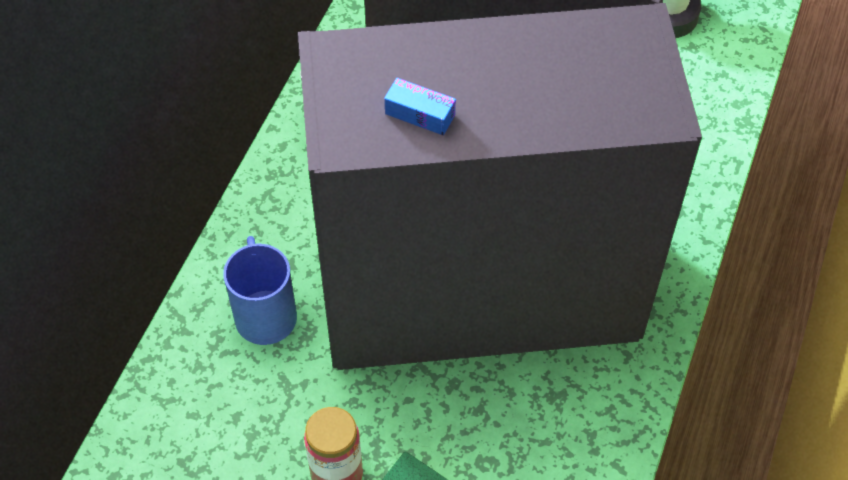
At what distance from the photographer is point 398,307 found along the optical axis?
154.8cm

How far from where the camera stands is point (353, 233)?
55.33 inches

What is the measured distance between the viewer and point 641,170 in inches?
53.70

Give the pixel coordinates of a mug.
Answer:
(258, 281)

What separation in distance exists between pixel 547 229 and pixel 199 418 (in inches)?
19.94

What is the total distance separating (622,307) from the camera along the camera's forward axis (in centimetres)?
160.6

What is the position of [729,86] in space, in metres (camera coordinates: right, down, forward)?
(0.441, -0.221, 1.912)

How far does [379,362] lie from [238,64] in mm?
700

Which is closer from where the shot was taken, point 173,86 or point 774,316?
point 173,86

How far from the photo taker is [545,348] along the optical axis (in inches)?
65.95

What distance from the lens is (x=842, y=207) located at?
8.321 feet

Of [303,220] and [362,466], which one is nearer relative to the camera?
[362,466]

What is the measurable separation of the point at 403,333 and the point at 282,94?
475 mm

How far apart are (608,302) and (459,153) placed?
36.7cm

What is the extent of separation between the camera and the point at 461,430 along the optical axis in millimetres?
1620

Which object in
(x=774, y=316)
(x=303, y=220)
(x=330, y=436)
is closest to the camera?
(x=330, y=436)

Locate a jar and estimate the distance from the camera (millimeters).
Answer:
(333, 445), 1472 millimeters

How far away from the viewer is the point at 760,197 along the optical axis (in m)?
2.652

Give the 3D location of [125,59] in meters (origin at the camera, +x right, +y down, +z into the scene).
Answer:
(-0.395, -0.239, 1.757)
